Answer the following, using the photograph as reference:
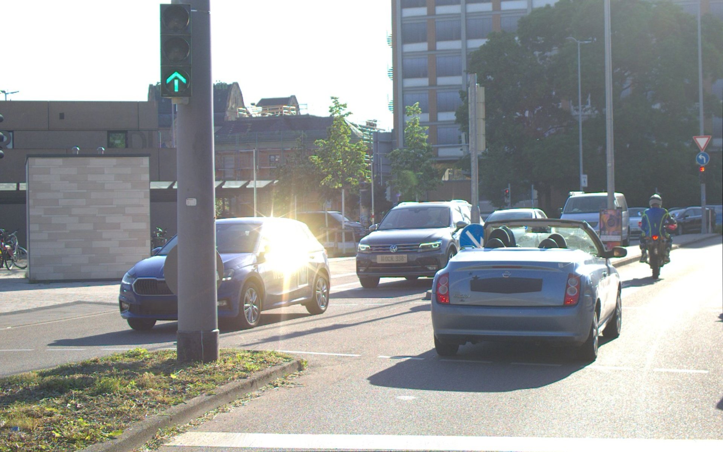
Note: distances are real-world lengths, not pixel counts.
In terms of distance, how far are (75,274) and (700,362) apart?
62.0ft

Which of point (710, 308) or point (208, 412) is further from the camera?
point (710, 308)

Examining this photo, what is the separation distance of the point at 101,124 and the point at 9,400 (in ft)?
192

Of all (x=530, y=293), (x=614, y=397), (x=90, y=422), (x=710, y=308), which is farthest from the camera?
(x=710, y=308)

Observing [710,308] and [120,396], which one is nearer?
[120,396]

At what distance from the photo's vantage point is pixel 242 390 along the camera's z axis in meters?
10.1

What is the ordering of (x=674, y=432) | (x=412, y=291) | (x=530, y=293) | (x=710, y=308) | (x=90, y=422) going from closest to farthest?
(x=90, y=422), (x=674, y=432), (x=530, y=293), (x=710, y=308), (x=412, y=291)

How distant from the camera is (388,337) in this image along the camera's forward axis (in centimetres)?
1531

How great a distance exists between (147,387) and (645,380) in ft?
15.1

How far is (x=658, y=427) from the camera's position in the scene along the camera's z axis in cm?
922

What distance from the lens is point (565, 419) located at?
9599 mm

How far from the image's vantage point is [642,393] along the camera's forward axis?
36.0 ft

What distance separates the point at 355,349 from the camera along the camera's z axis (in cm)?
1400

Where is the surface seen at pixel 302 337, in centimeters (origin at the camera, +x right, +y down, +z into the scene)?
(-67, 136, 1521)

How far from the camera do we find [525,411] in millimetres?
9844

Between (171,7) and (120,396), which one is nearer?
(120,396)

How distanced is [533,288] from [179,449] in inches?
193

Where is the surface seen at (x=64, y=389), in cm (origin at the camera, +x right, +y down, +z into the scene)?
(-219, 124, 958)

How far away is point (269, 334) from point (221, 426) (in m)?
6.65

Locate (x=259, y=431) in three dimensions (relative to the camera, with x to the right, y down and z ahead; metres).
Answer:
(-0.68, 1.43, 8.87)

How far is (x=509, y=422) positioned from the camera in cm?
936

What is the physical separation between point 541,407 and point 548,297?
233 centimetres

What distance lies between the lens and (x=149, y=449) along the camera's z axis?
7.97 metres
